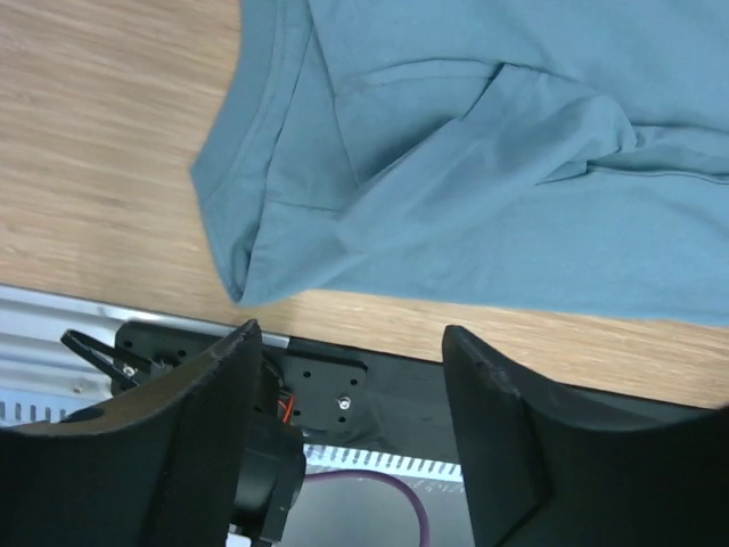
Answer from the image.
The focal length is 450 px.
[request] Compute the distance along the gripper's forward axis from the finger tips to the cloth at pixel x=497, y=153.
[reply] Estimated 19.4 centimetres.
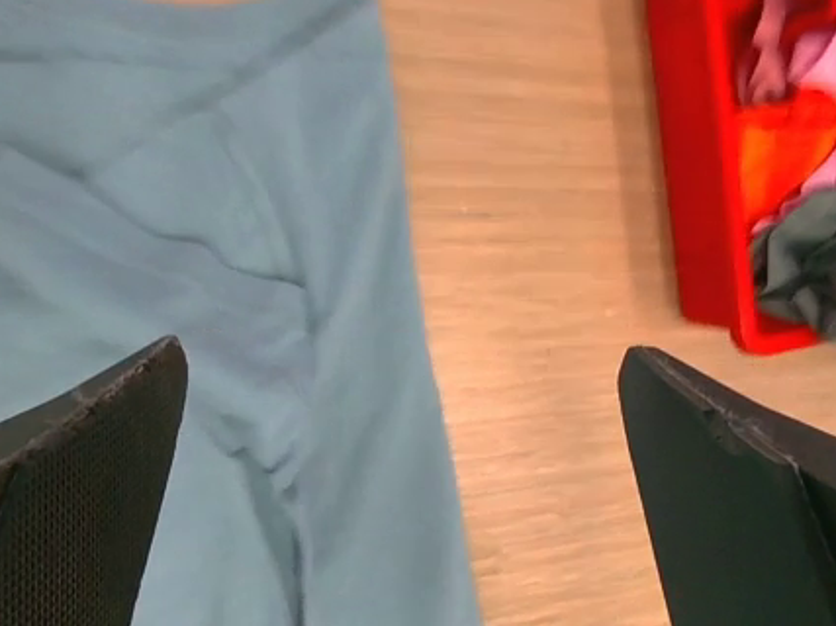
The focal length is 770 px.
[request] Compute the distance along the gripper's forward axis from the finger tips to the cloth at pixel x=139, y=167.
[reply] Estimated 22.9 centimetres.
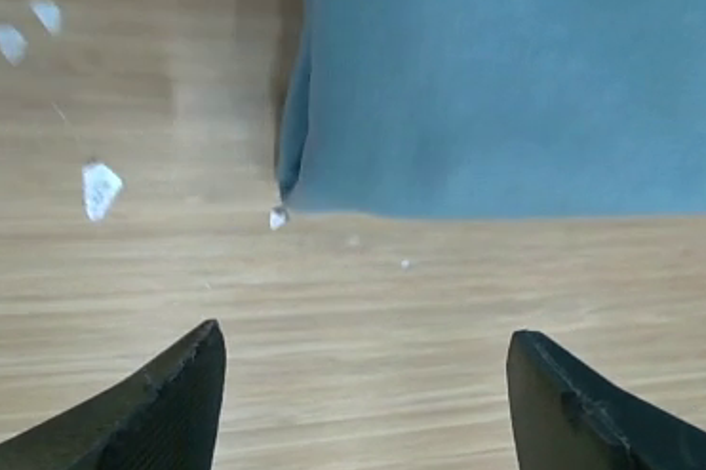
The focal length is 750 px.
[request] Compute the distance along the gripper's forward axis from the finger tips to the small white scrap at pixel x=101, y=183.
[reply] Estimated 4.9 centimetres.
